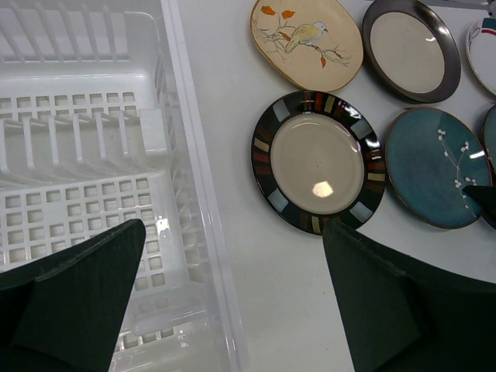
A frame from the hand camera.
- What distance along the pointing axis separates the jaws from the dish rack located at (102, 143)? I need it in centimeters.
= 19.9
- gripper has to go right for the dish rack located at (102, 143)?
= no
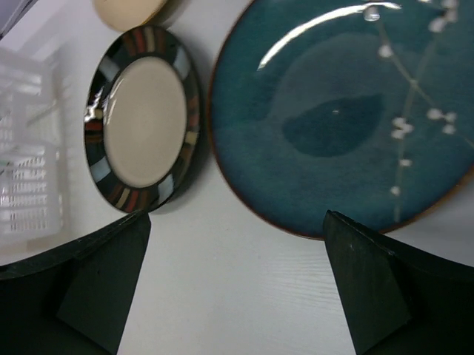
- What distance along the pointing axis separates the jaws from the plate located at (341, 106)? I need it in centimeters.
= 10.4
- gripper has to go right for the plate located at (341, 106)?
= yes
